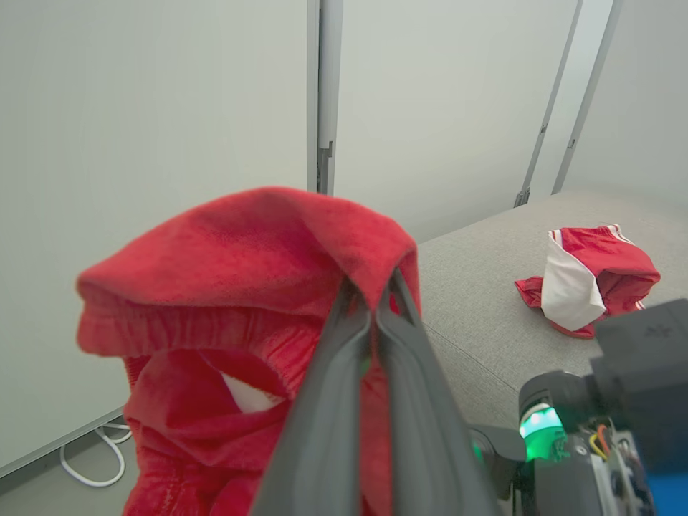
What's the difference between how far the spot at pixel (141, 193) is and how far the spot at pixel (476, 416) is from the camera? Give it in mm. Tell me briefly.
Estimated 125 mm.
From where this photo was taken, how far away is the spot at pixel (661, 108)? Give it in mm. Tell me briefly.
991 mm.
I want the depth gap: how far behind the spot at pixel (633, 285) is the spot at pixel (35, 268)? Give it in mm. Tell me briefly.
About 115 mm.
